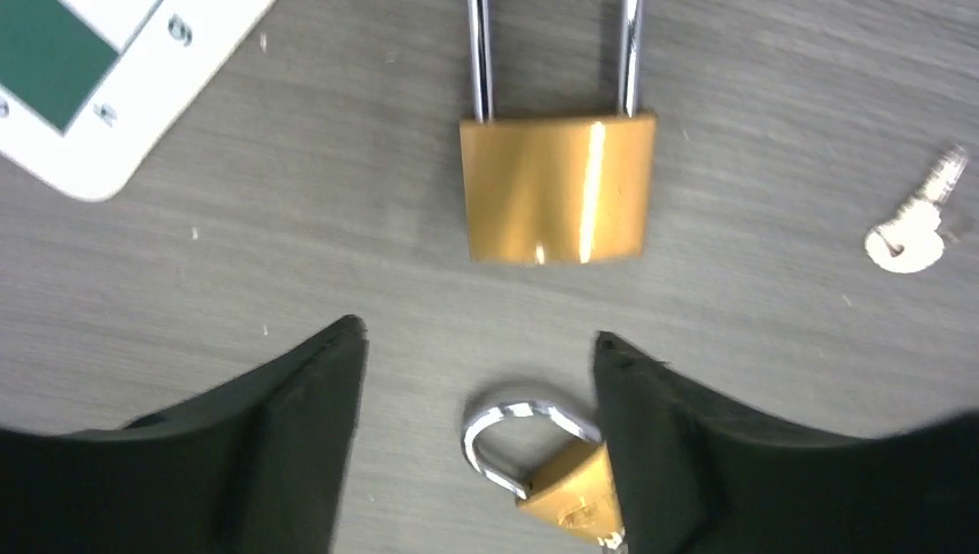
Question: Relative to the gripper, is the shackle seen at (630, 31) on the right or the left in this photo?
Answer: Right

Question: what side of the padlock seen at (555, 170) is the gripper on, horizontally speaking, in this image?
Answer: Left

